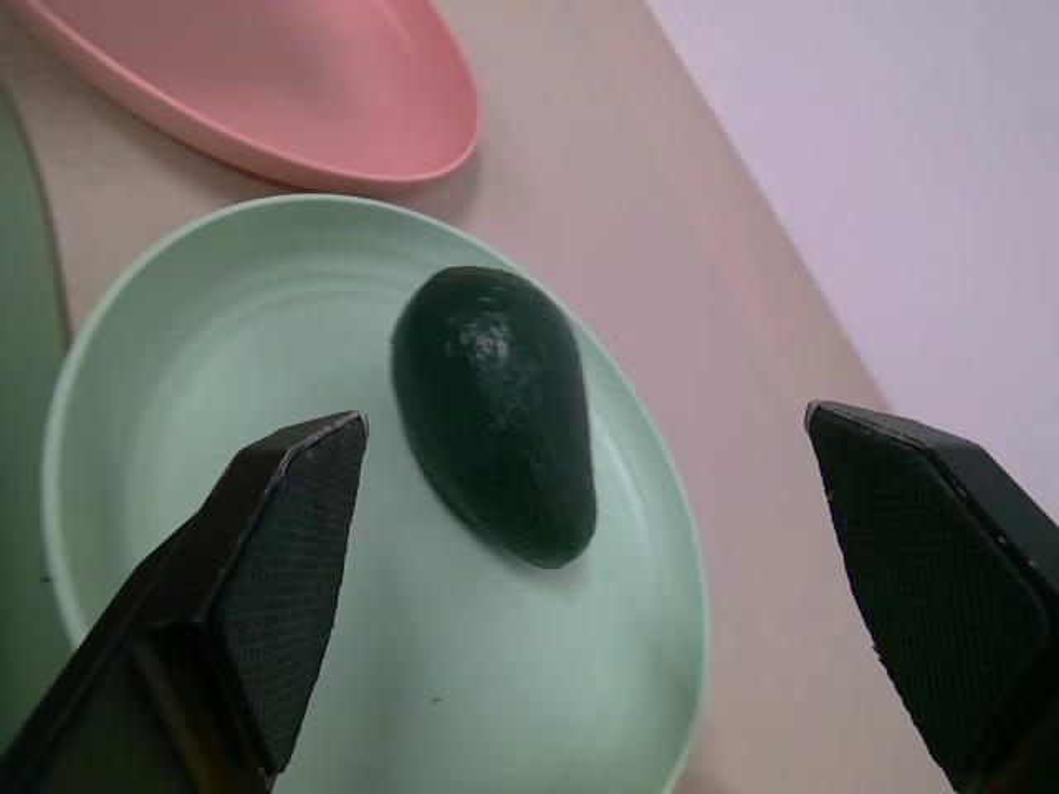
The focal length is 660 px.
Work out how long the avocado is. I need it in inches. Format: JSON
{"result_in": 3.2}
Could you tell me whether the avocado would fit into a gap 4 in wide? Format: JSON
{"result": true}
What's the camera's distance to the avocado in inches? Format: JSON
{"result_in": 6.7}
